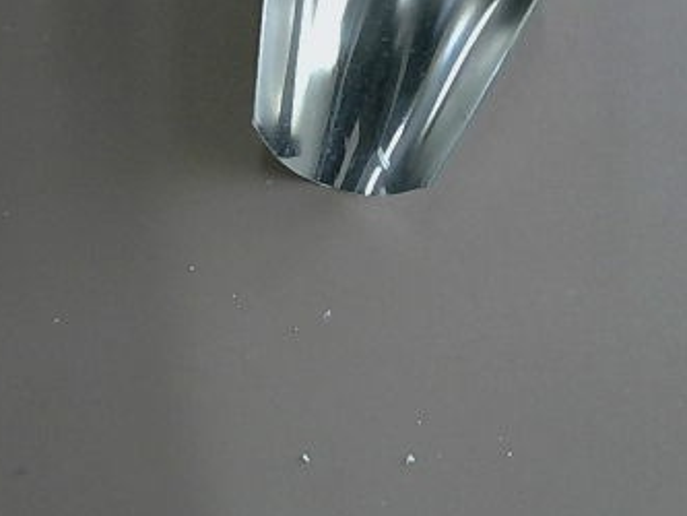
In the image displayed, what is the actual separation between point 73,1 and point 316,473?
7.82 inches

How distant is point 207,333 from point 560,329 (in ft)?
0.436

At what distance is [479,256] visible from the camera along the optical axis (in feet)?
1.185

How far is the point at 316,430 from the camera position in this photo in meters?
0.364

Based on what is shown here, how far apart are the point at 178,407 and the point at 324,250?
0.080 metres

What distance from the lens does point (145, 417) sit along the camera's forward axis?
36.1cm

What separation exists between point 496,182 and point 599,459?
0.112 m

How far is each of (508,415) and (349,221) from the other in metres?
0.095

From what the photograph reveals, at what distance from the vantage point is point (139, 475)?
1.189ft

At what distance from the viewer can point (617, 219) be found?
14.25 inches

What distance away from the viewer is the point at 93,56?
1.149ft

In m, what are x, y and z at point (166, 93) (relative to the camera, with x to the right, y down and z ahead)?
(-0.066, -0.061, 0.352)

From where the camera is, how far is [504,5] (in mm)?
326

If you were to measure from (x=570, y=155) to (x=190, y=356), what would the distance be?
0.530ft

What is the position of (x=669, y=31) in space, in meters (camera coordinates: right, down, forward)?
(0.123, -0.086, 0.357)

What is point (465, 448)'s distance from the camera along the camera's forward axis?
1.202ft

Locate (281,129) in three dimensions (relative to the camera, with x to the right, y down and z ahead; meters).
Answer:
(-0.022, -0.046, 0.337)

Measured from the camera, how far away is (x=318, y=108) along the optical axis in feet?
1.109
